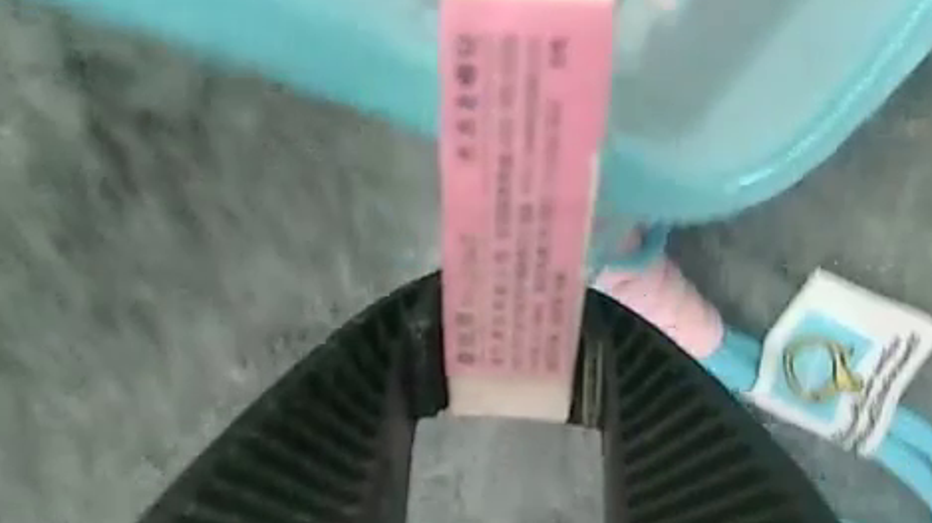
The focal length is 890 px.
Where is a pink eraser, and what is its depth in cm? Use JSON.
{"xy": [527, 172], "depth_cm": 9.2}
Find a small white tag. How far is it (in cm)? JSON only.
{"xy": [831, 356], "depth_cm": 16.7}
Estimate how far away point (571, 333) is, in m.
0.110
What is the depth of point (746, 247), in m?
0.160
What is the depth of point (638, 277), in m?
0.160
